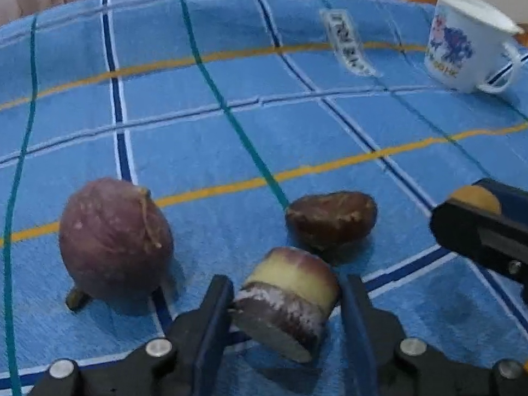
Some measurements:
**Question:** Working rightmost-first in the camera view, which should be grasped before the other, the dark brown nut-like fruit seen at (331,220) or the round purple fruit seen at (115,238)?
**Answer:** the dark brown nut-like fruit

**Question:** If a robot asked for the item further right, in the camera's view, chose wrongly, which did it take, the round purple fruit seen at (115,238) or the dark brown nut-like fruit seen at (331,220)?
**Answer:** the round purple fruit

